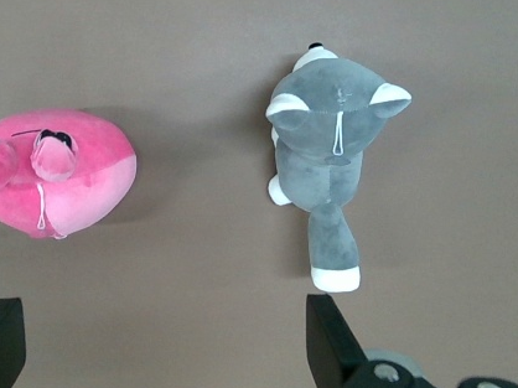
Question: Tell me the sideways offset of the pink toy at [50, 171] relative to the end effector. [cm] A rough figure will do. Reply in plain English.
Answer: Something like 12 centimetres to the left.

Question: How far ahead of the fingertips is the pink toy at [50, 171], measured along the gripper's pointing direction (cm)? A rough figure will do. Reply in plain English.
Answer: It's 28 centimetres.

